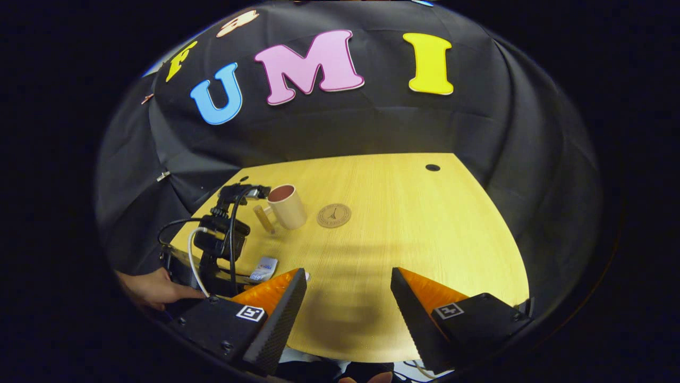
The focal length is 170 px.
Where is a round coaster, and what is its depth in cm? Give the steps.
Pixel: (333, 216)
Opposite edges: (317, 215), (350, 215)
Apparent size = 350 - 317 = 33 px
True size ≈ 8.7 cm
Distance from the camera = focal length × true size / apparent size = 170 × 8.7 / 33 = 44.8 cm
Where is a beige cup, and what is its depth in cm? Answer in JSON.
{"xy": [284, 201], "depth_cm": 36.7}
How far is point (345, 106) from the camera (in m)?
0.53
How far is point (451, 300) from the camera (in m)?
0.07
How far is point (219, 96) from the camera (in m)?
0.46
